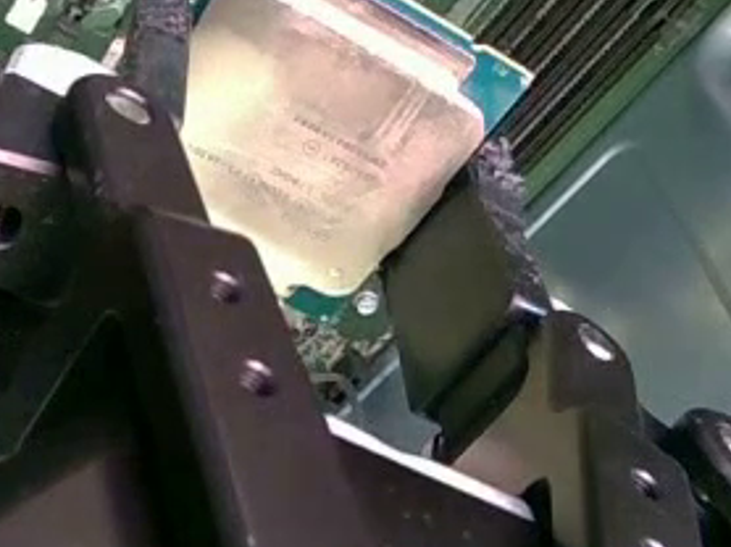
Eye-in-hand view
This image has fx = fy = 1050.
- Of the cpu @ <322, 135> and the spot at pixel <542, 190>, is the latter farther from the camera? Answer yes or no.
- yes
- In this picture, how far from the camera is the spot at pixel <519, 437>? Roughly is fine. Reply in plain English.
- It's about 11 centimetres away.
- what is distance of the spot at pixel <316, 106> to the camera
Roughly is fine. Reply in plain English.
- The camera is 14 centimetres from the spot at pixel <316, 106>.
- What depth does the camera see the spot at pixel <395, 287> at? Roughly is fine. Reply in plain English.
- Approximately 15 centimetres.
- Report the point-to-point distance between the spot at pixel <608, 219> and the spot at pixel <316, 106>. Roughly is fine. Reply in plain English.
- ~15 centimetres
